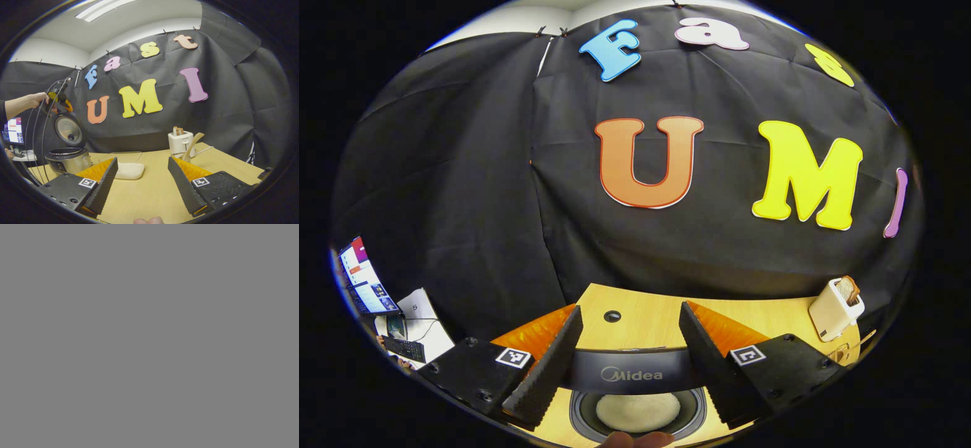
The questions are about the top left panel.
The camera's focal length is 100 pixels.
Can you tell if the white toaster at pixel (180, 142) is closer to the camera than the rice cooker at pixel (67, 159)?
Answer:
nope
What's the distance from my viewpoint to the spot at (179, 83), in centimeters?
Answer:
75.4
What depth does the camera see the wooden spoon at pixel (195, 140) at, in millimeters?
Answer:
351
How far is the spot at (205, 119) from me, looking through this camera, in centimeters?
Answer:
69.9
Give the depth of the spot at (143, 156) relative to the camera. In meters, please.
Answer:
0.702
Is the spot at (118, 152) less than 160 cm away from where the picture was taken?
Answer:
yep
